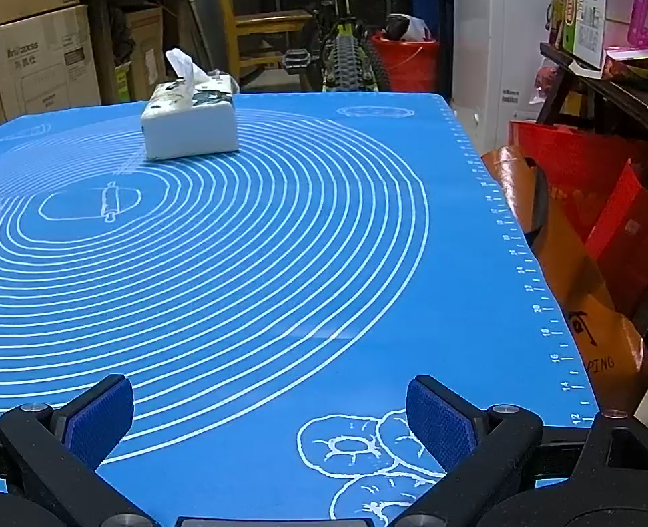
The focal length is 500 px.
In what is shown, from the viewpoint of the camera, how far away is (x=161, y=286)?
0.925 feet

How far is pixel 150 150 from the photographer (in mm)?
452

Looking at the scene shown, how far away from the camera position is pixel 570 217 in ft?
3.181

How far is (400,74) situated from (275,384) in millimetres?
2059

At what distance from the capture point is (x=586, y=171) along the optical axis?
92.9 cm

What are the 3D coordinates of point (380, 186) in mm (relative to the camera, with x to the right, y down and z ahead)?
(45, -61, 392)

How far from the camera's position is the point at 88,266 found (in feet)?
0.992

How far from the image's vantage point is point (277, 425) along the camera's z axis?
7.78 inches

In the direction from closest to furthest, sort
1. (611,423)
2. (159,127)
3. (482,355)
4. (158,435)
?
(611,423) → (158,435) → (482,355) → (159,127)

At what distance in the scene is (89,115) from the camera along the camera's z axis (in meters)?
0.640

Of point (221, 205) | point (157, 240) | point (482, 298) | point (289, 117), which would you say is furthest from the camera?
point (289, 117)

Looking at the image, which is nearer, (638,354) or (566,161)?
(638,354)

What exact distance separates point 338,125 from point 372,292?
0.303m

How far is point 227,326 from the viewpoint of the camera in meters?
0.252

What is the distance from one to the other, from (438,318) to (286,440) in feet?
0.349

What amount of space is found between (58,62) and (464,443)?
4.440 ft

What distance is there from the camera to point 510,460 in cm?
7.5

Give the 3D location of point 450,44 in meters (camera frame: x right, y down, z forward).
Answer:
(0.569, -0.950, 1.982)

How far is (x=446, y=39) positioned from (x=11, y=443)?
88.81 inches

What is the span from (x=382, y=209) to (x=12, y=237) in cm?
29.2

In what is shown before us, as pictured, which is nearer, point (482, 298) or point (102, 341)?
point (102, 341)

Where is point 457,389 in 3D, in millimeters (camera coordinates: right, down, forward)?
(60, 56, 212)
